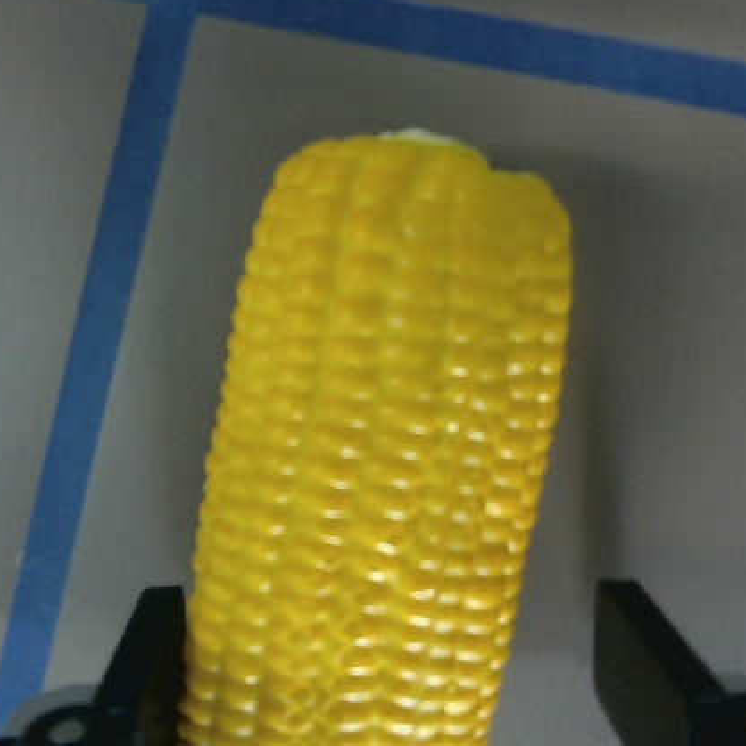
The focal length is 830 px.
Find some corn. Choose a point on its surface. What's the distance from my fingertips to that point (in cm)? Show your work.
Where the fingertips would meet: pixel (384, 617), depth ≈ 16.0 cm
Corn: pixel (377, 461), depth ≈ 11.6 cm
Forward = object depth - fingertip depth = 11.6 - 16.0 = -4.4 cm
Right of the fingertips ≈ -0.4 cm
Down from the fingertips ≈ -3.8 cm
Total distance = √(forward² + right² + down²) = √((-4.4)² + (-0.4)² + (-3.8)²) = 5.8 cm
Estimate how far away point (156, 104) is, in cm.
16.2
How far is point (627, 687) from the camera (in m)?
0.138
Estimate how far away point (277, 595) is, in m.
0.119
